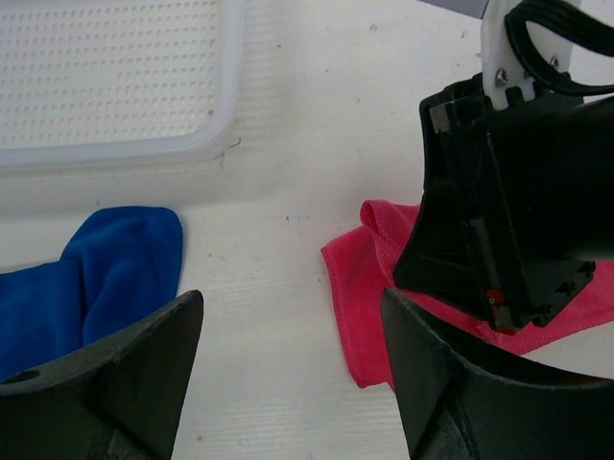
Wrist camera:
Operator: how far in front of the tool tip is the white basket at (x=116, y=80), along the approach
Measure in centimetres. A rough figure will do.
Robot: about 29 cm
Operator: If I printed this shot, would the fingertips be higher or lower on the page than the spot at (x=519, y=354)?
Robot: higher
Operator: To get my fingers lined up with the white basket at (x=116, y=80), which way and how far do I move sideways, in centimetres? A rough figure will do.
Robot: left 19 cm
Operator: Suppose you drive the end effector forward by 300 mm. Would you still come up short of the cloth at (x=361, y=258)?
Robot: no
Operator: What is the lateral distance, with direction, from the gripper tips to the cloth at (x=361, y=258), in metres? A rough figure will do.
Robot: right 0.05 m
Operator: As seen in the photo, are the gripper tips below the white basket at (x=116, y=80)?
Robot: yes
